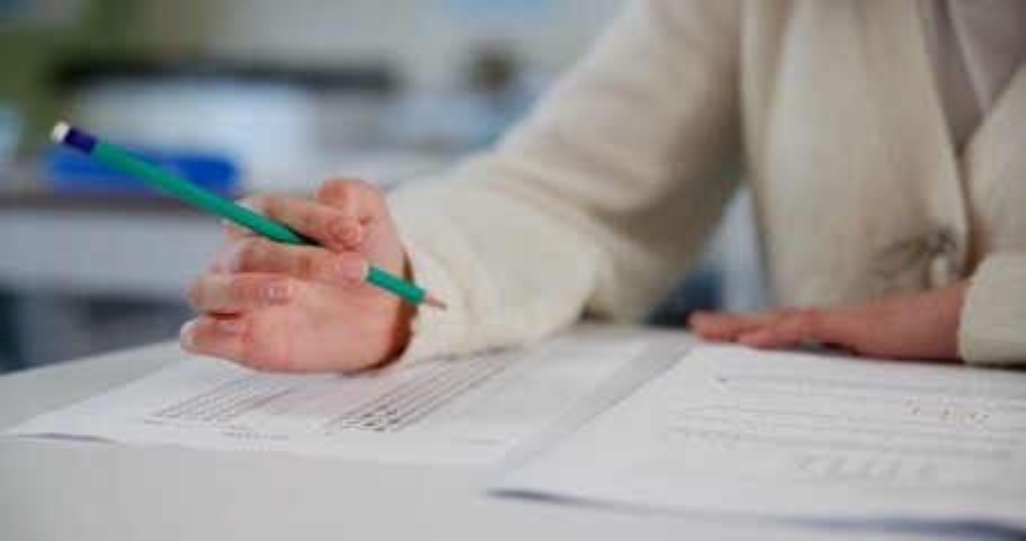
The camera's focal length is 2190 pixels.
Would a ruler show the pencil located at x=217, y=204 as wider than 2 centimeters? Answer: No
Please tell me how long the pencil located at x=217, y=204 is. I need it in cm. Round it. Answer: Approximately 17 centimeters
